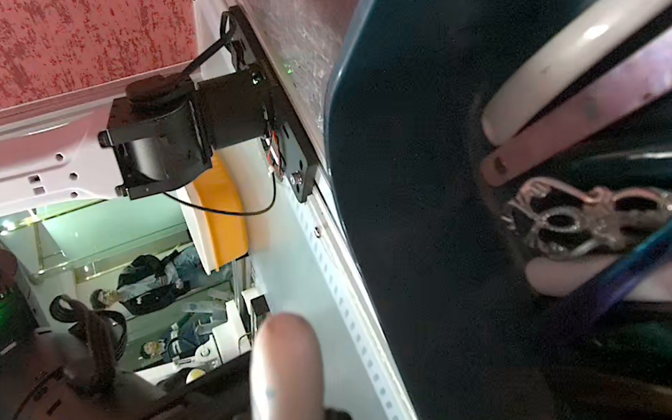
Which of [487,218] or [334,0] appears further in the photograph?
[334,0]

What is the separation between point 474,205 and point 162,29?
66.2 centimetres

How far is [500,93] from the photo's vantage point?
0.168 meters

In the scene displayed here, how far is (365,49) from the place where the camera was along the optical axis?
0.468ft

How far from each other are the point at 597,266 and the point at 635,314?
15 mm

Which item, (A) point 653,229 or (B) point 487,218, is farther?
(B) point 487,218

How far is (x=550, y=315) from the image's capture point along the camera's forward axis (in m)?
0.176

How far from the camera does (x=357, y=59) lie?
14.7 cm

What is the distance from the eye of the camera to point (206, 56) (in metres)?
0.497

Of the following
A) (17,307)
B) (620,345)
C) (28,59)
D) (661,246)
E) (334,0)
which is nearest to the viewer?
(661,246)

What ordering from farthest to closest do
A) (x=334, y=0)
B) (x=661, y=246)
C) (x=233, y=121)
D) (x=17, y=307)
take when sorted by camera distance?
(x=233, y=121) > (x=334, y=0) > (x=17, y=307) > (x=661, y=246)

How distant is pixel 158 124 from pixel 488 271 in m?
0.286

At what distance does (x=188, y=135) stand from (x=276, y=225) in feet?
0.759

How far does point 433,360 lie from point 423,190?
61mm

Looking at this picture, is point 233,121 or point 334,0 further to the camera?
point 233,121

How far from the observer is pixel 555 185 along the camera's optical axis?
0.154 meters

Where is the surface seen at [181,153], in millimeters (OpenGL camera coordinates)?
(-133, 46, -397)

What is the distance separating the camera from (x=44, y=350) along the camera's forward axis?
0.197 m

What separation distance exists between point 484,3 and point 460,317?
0.356 ft

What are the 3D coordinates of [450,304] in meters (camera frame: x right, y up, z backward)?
(0.044, -0.033, -0.198)

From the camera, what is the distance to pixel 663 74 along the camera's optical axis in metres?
0.122

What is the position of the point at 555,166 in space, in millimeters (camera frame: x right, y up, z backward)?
(69, 14, -161)

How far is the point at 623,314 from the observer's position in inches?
6.04
